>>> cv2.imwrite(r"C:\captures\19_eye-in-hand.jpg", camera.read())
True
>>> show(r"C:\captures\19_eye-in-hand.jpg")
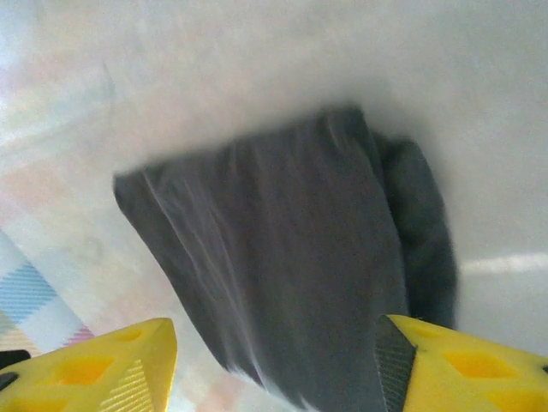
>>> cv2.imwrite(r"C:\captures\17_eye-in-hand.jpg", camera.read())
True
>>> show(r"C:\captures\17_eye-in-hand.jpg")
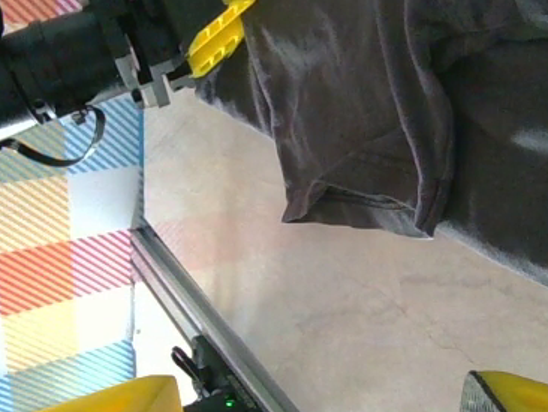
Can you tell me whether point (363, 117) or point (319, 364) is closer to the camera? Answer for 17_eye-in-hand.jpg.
point (363, 117)
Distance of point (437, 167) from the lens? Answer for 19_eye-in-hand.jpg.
roughly 6.6 in
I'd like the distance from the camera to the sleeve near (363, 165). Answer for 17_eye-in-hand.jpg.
roughly 12.3 in
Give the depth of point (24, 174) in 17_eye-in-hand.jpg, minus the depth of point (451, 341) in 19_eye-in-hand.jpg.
23.7 in
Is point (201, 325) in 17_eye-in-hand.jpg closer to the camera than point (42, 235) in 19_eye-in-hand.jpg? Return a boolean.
false
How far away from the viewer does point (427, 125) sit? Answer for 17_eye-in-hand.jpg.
roughly 10.1 in
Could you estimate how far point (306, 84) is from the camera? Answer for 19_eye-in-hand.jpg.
roughly 7.0 in
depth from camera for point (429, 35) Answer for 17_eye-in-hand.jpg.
roughly 9.5 in
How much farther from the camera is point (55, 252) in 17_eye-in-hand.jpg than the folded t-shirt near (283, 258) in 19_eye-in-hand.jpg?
20.8 in
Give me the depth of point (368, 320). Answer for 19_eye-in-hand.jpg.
roughly 7.3 in
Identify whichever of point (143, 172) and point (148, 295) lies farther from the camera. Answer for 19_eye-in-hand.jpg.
point (148, 295)
